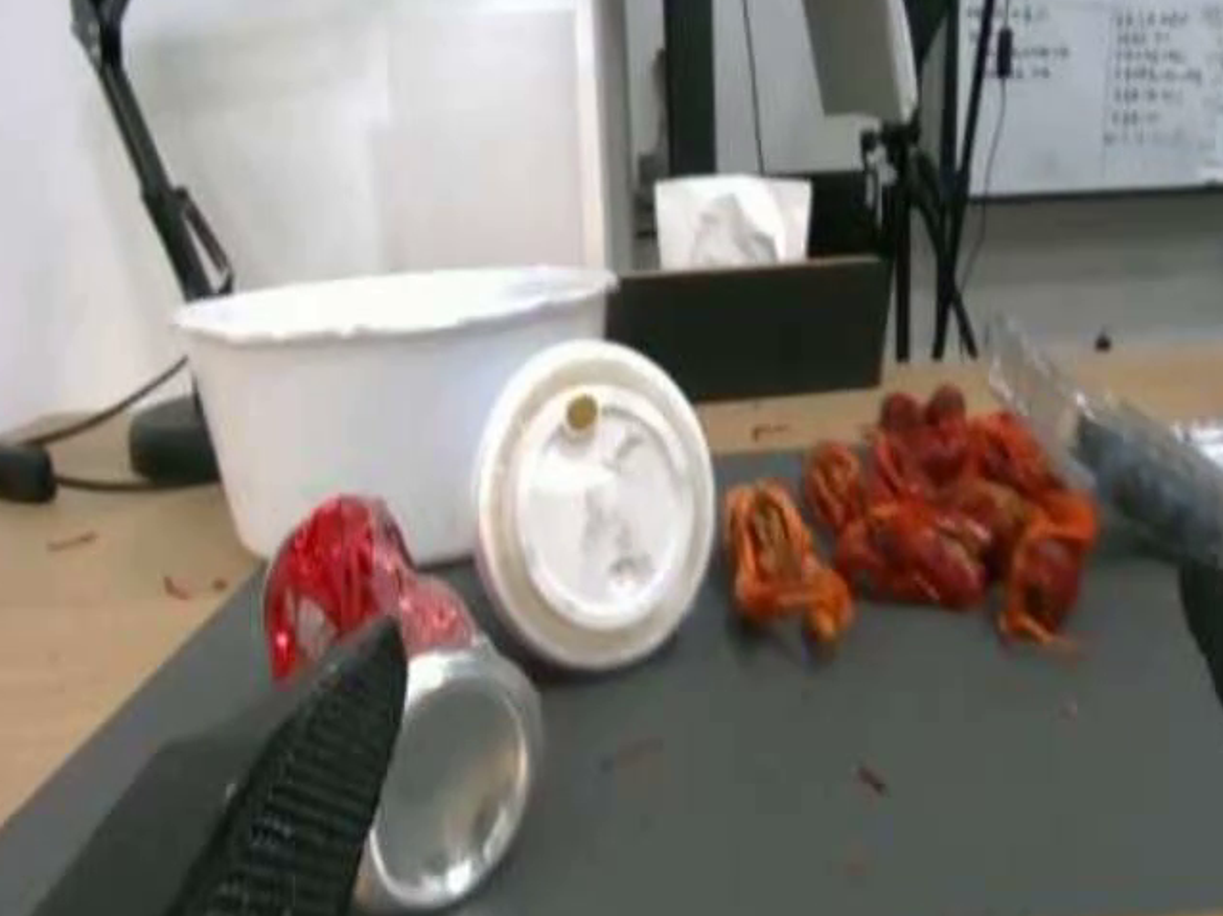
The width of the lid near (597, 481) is 3.4 in.
